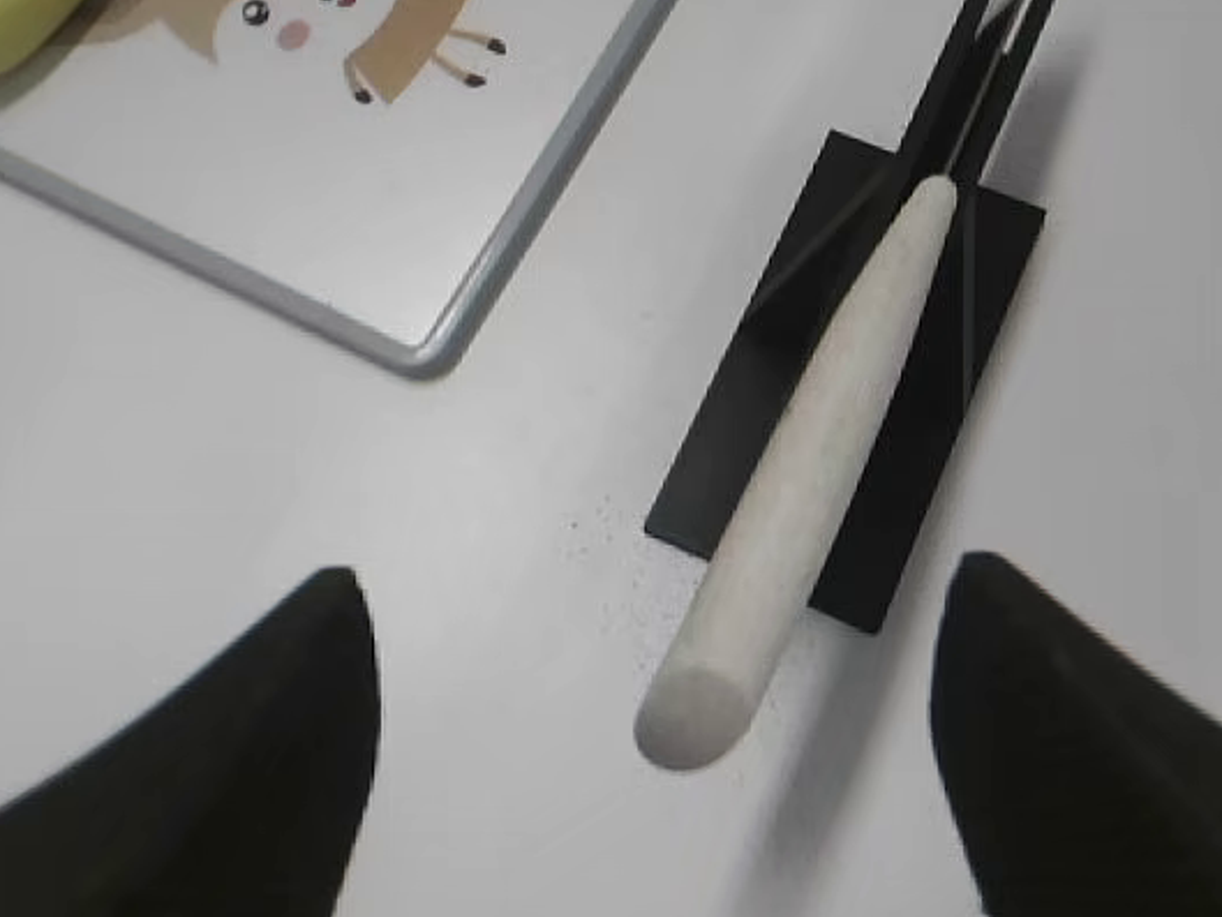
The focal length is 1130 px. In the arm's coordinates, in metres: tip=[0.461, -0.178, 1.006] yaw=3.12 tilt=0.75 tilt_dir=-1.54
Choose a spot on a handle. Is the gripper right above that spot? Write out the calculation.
Handle: at (708, 687)
Spot straight below the gripper: (678, 701)
Error right in the image ≈ 0.006 m
Error up in the image ≈ 0.002 m
Image right, in the arm's axes = (cos(yaw), sin(yaw)) = (cos(3.12), sin(3.12)) = (-1.000, 0.022)
Image up, in the arm's axes = (-sin(yaw), cos(yaw)) = (-0.022, -1.000)
Move = error right * image right + error up * image up = 0.006 * (-1.000, 0.022) + 0.002 * (-0.022, -1.000) = (-0.006, -0.002) m
Goal = tip + move = (0.461, -0.178) + (-0.006, -0.002) = (0.455, -0.180) m
Length of the move = sqrt((-0.006)^2 + (-0.002)^2) = 0.006 m
Lined up (within 0.02 m)? 0.006 < 0.02, so yes
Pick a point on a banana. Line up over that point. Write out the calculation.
Banana: at (1, 3)
Spot straight below the gripper: (678, 701)
Error right in the image ≈ -0.223 m
Error up in the image ≈ 0.238 m
Image right, in the arm's axes = (cos(yaw), sin(yaw)) = (cos(3.12), sin(3.12)) = (-1.000, 0.022)
Image up, in the arm's axes = (-sin(yaw), cos(yaw)) = (-0.022, -1.000)
Move = error right * image right + error up * image up = -0.223 * (-1.000, 0.022) + 0.238 * (-0.022, -1.000) = (0.218, -0.243) m
Goal = tip + move = (0.461, -0.178) + (0.218, -0.243) = (0.679, -0.421) m
Length of the move = sqrt(0.218^2 + (-0.243)^2) = 0.326 m
Lined up before moving (within 0.02 m)? 0.326 >= 0.02, so no
